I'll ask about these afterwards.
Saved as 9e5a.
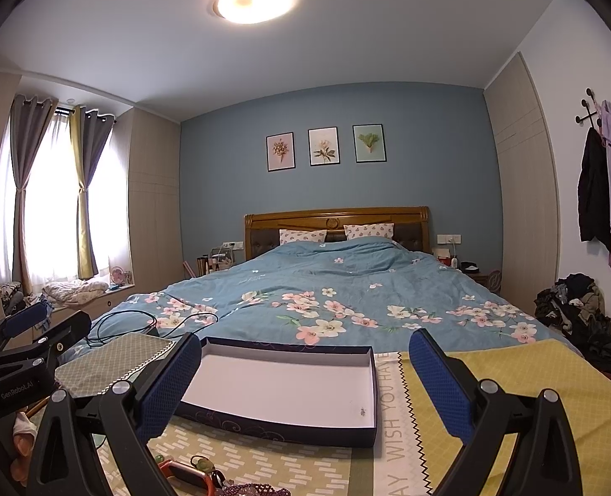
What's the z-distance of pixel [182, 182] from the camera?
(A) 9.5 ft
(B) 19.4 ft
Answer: (A)
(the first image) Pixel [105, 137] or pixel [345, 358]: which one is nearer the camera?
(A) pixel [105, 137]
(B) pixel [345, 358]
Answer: (B)
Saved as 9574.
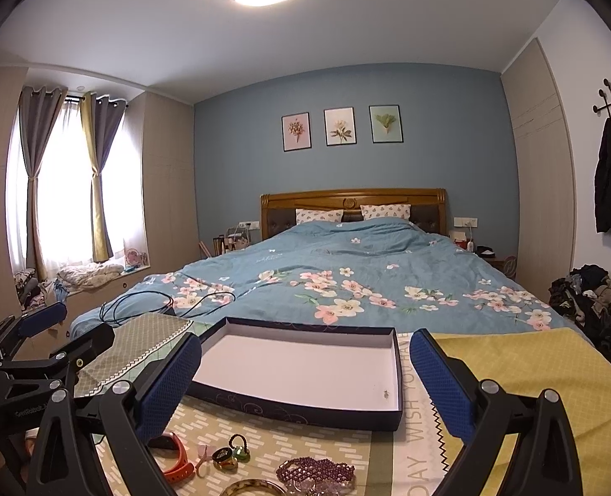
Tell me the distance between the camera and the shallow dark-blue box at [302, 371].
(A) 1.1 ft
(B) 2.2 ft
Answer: (A)
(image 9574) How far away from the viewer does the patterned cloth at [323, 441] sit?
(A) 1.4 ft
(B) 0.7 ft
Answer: (B)
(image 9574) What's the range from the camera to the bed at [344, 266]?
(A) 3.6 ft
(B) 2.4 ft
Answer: (A)
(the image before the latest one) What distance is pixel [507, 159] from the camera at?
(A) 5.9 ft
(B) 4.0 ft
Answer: (A)
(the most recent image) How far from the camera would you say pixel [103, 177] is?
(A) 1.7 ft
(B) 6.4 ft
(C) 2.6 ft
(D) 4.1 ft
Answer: (B)
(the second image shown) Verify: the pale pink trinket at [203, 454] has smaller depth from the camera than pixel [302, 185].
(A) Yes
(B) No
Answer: (A)
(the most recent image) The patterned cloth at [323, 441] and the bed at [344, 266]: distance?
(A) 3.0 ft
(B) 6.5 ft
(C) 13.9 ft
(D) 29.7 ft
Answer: (A)
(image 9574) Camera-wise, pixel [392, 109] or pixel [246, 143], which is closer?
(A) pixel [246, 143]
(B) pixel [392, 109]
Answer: (B)
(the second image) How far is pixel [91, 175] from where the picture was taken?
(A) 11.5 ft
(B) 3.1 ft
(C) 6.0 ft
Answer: (C)
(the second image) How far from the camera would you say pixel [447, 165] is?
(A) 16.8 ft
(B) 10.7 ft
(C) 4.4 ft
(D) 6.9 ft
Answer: (D)
